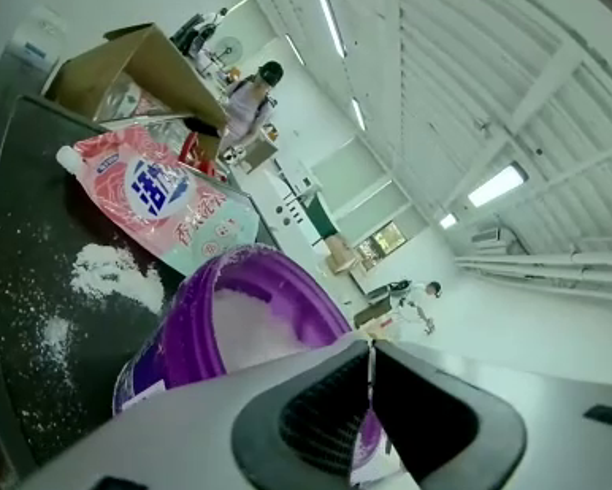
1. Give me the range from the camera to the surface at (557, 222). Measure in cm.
150.3 cm
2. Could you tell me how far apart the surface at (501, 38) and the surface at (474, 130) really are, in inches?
47.9 in
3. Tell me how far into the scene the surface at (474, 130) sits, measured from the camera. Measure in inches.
79.1 in
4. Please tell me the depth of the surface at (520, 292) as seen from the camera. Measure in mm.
2301 mm
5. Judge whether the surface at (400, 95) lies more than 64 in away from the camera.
Yes
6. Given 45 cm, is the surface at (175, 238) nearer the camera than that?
Yes
